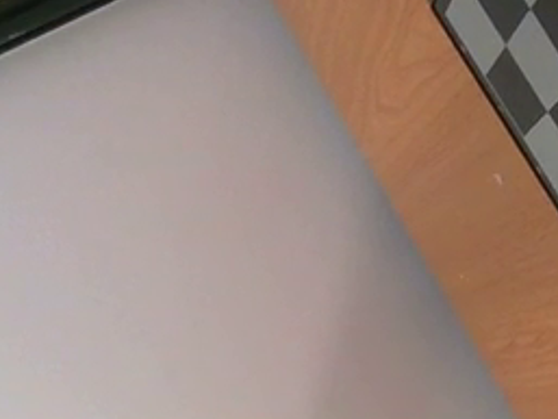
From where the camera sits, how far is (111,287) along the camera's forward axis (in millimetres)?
708

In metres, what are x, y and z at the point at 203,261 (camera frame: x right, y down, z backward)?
(-0.060, 0.043, -0.714)

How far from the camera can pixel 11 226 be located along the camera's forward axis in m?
0.714

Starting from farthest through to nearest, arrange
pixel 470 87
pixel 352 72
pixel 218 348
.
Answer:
pixel 218 348 > pixel 352 72 > pixel 470 87

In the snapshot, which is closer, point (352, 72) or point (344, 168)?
point (352, 72)

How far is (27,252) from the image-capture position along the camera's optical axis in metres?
0.711

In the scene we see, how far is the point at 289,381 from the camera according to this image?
699 millimetres

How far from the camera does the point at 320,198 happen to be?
28.61 inches

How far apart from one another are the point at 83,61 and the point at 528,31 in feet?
1.636

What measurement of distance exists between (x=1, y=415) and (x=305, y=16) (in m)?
0.383

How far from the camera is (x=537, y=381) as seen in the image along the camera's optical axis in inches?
21.95

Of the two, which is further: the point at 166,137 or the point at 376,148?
the point at 166,137

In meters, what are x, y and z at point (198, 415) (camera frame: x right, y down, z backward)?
(-0.063, 0.166, -0.692)

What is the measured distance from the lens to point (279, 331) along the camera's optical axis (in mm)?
706

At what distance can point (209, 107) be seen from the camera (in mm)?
738

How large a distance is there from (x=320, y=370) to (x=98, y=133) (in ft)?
0.867

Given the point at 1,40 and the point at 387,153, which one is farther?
the point at 1,40

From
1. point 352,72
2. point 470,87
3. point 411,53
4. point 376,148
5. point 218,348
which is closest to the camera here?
point 470,87

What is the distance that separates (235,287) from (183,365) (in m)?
0.075

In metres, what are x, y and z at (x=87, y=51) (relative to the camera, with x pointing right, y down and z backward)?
(-0.153, -0.129, -0.743)

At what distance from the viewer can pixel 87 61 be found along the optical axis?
2.431 feet

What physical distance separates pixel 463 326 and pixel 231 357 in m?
0.190

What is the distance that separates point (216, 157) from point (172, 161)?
1.38 inches
